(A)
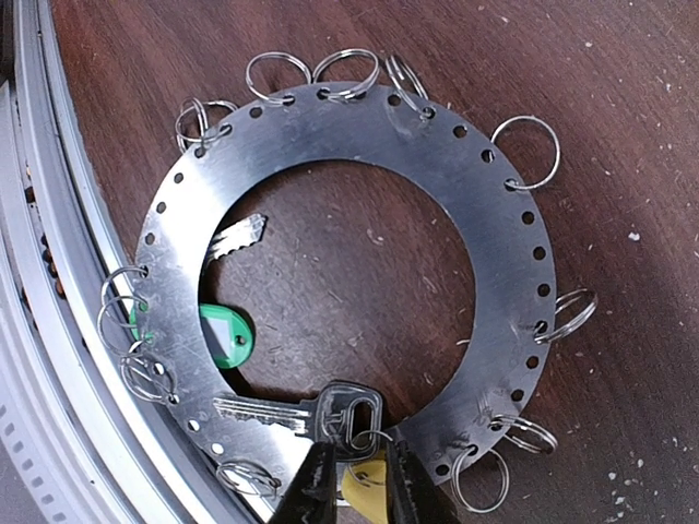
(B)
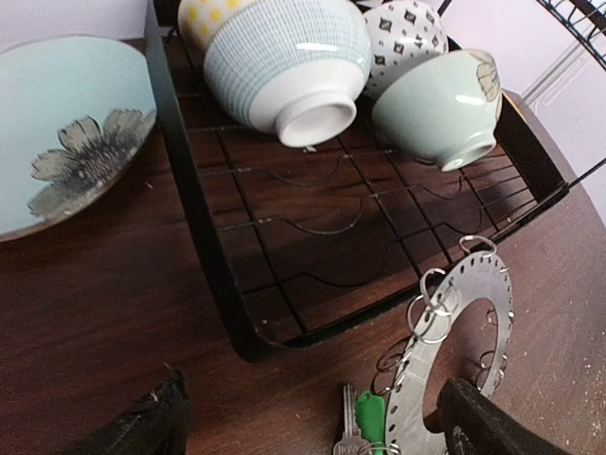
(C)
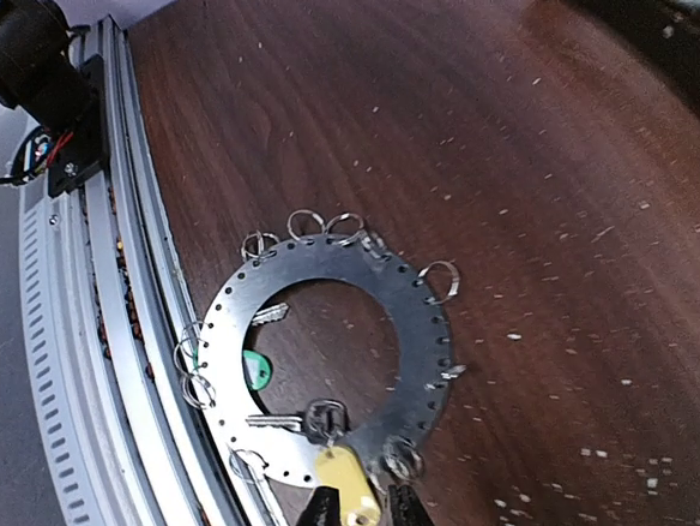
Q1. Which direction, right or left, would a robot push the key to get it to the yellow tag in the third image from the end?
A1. right

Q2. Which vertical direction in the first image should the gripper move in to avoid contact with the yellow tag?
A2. up

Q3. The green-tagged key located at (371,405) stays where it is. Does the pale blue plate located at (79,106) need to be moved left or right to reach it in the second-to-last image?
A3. right

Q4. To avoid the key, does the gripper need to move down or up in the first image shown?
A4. down

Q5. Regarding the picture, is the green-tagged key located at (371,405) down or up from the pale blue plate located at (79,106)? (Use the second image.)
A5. down

